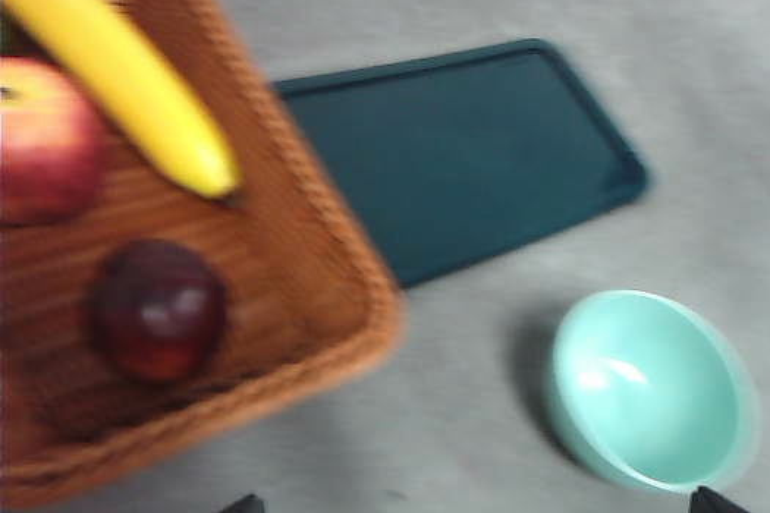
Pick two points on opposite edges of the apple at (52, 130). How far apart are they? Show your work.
Real span ≈ 6.9 cm
Endpoints: (52, 69), (52, 220)
Span in pixels = 220 - 69 = 151 px
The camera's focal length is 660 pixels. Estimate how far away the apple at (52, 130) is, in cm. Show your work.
Distance = focal length · real span / span in pixels = 660 · 6.9 / 151 = 30.2 cm
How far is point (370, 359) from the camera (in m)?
0.318
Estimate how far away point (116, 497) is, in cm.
30.8
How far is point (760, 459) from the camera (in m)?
0.451
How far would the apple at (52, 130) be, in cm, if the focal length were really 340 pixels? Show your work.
Distance = focal length · real span / span in pixels = 340 · 6.9 / 151 = 15.5 cm
